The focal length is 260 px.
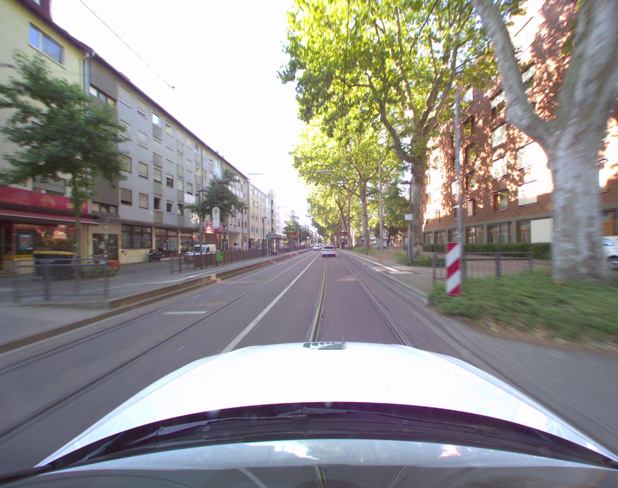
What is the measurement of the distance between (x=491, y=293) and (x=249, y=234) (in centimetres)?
5289

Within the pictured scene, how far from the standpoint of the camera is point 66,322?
16.8 ft

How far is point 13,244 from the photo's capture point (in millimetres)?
14753

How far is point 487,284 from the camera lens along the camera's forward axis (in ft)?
17.0

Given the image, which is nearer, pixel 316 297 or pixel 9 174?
pixel 316 297

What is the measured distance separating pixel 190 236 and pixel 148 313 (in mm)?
28527

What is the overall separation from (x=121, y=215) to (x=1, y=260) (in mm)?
7058

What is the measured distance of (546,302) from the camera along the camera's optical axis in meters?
4.04

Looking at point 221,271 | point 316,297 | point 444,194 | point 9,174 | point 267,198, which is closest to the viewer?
point 316,297

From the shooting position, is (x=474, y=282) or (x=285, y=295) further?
(x=285, y=295)

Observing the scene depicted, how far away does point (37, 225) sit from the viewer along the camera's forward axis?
15800 mm

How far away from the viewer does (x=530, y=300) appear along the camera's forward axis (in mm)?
4303

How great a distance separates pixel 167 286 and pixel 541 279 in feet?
32.0

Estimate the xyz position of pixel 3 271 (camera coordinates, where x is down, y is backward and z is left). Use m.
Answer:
(1.43, -14.40, 15.77)

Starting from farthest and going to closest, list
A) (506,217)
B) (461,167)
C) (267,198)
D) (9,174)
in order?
(267,198) > (506,217) > (9,174) > (461,167)

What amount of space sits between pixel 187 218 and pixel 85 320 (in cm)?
2865

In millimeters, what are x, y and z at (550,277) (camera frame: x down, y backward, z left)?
(692, -5296, -5088)

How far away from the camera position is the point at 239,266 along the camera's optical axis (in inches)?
617

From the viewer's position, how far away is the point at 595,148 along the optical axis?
193 inches

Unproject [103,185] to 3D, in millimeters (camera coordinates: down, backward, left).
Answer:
(-4295, -20243, 15193)

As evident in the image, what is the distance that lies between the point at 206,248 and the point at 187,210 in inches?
361

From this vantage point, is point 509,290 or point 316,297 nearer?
point 509,290

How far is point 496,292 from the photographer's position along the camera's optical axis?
4802mm
